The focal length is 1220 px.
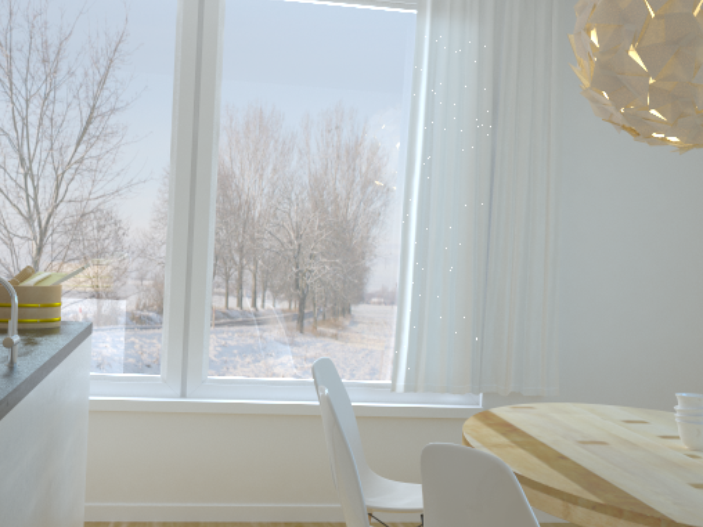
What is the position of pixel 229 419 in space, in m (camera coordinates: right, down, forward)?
(-0.54, 0.70, 5.55)

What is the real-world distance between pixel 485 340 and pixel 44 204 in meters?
2.04

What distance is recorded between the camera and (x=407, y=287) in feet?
18.3

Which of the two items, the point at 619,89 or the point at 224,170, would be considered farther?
the point at 224,170

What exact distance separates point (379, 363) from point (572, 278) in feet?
3.26

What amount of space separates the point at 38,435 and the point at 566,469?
1.30m

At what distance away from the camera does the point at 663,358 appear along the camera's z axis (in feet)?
19.0

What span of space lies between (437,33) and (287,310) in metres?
1.44

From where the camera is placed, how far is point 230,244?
5633 mm

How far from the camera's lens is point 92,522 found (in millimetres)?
5475

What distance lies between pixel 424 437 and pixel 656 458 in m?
2.42

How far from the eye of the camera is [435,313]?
5552 millimetres

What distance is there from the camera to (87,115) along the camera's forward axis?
5.54 meters

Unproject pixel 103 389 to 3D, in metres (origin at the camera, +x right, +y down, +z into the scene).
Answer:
(-1.09, 0.56, 5.55)

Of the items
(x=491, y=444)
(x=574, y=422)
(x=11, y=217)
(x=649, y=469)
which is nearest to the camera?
(x=649, y=469)

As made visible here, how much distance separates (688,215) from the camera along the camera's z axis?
5.81 meters

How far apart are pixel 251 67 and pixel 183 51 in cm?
30

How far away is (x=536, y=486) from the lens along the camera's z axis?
2.93m

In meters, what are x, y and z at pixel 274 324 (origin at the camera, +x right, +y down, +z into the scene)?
(-0.35, 0.28, 5.67)

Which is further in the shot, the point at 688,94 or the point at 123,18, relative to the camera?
the point at 123,18

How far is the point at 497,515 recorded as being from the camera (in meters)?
2.28

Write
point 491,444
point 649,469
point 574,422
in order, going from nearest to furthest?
1. point 649,469
2. point 491,444
3. point 574,422

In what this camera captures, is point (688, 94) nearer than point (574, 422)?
Yes
